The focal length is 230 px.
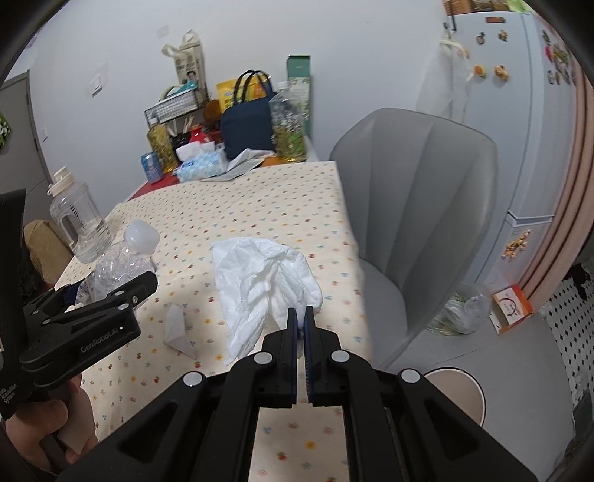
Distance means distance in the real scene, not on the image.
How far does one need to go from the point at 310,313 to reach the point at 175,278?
0.882ft

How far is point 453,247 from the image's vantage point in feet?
1.24

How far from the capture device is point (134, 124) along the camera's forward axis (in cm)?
79.7

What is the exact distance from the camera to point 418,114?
46.0cm

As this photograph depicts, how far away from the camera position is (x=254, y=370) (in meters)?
0.07

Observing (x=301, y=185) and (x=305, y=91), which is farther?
(x=305, y=91)

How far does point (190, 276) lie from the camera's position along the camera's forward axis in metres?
0.31

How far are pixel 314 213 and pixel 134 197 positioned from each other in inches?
25.86

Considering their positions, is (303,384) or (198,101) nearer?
(303,384)

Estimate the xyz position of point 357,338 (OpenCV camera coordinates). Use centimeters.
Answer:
(6.2, 8.6, 21.6)

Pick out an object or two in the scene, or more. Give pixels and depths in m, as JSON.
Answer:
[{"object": "small folded white paper scrap", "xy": [178, 326], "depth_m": 0.233}, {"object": "round white bin", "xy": [460, 393], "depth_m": 0.407}, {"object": "flowered tablecloth", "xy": [238, 208], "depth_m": 0.433}, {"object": "grey chair", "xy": [420, 208], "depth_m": 0.491}, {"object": "crumpled white tissue", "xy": [264, 282], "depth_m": 0.133}]

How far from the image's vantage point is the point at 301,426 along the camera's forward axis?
15.4 centimetres

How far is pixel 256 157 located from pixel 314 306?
623 mm

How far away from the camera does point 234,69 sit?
714mm

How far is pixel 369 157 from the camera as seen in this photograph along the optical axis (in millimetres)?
569

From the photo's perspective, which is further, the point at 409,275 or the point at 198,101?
the point at 198,101

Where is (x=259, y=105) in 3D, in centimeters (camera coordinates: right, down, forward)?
(-11.0, -44.4, 56.9)

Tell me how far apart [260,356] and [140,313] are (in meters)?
0.28
